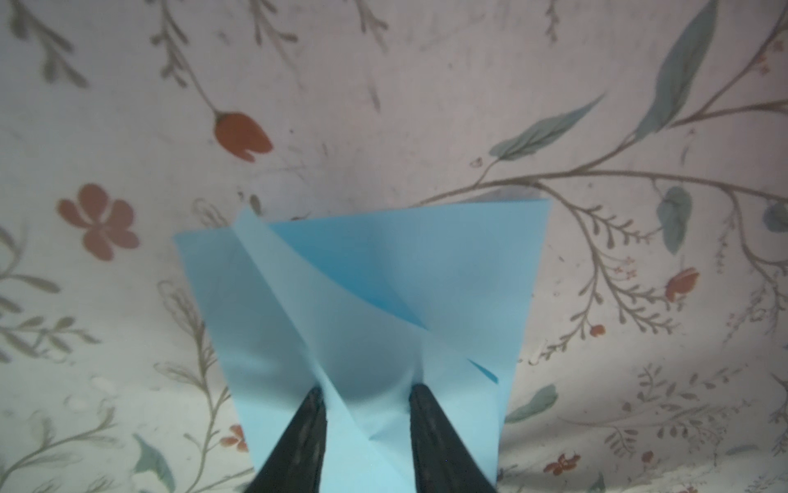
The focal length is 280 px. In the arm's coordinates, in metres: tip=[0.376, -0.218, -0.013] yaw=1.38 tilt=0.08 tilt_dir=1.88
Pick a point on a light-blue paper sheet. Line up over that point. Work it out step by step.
Light-blue paper sheet: at (362, 305)
Where the gripper would land: (368, 398)
Offset right in the picture ≈ -0.002 m
Offset up in the picture ≈ 0.036 m
Picture right, in the arm's axes = (cos(yaw), sin(yaw)) = (cos(1.38), sin(1.38)) = (0.190, 0.982)
Picture up, in the arm's axes = (-sin(yaw), cos(yaw)) = (-0.982, 0.190)
Move = offset right × picture right + offset up × picture up = -0.002 × (0.190, 0.982) + 0.036 × (-0.982, 0.190) = (-0.036, 0.005) m
Goal = tip + move = (0.376, -0.218) + (-0.036, 0.005) = (0.340, -0.213) m
Distance to move = √((-0.036)² + 0.005²) = 0.036 m
Lined up before moving (within 0.02 m)? 0.036 ≥ 0.02, so no
